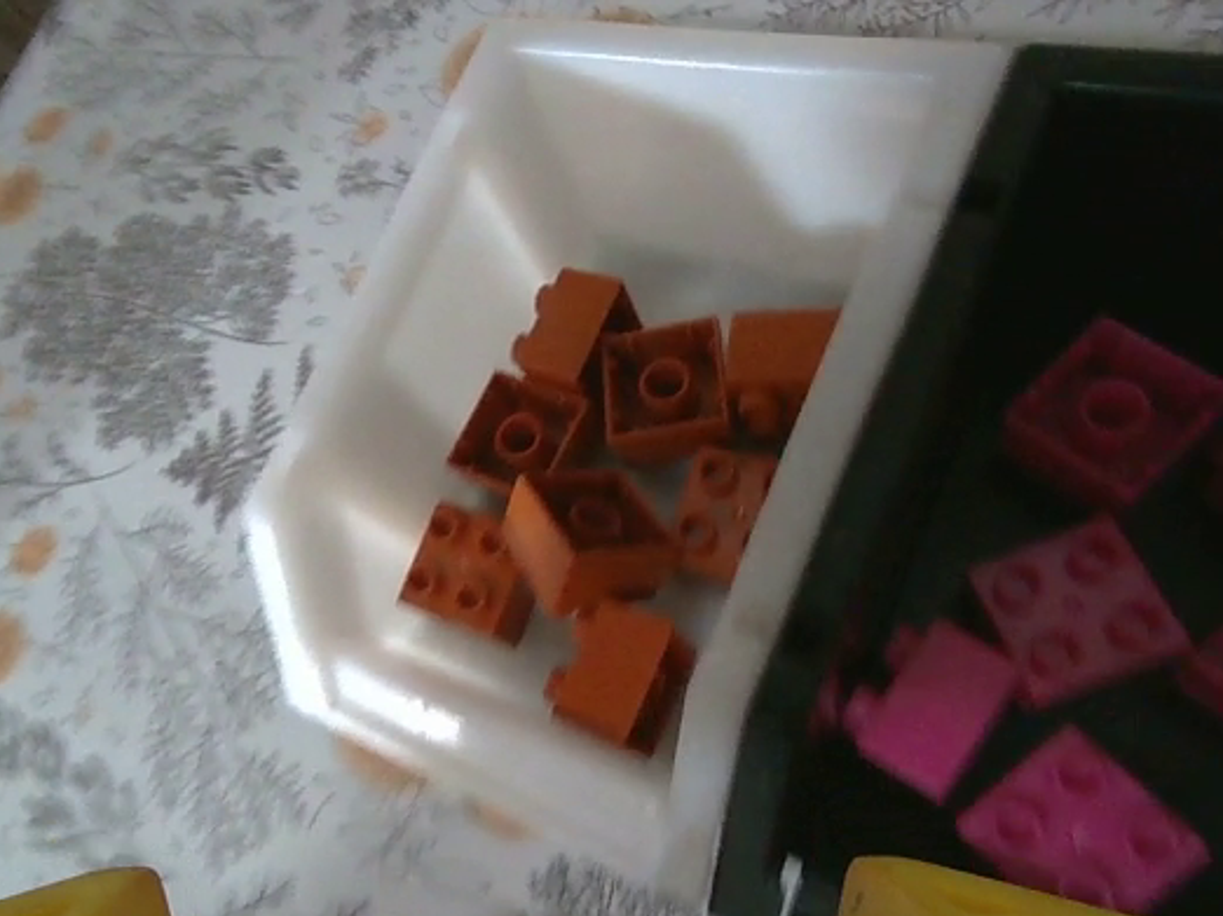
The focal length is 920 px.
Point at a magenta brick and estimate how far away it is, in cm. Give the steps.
Pixel: (1121, 408)
Endpoints: (1058, 359), (1167, 468)
Size in pixels = sqrt((1167 - 1058)**2 + (468 - 359)**2) = 154 px
Physical size ~ 3.2 cm
Distance from the camera = focal length * physical size / size in pixels = 920 * 3.2 / 154 = 19.1 cm
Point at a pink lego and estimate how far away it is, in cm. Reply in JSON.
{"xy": [1067, 825], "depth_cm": 18.1}
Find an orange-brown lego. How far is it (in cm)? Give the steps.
Pixel: (465, 579)
Endpoints: (457, 622), (498, 520)
Size in pixels = sqrt((498 - 457)**2 + (622 - 520)**2) = 110 px
Physical size ~ 2.9 cm
Distance from the camera = focal length * physical size / size in pixels = 920 * 2.9 / 110 = 24.3 cm
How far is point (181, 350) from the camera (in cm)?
35.0
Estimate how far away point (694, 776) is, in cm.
17.0
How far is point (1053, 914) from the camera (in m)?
0.075
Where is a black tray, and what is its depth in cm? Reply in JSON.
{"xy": [1099, 188], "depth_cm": 17.9}
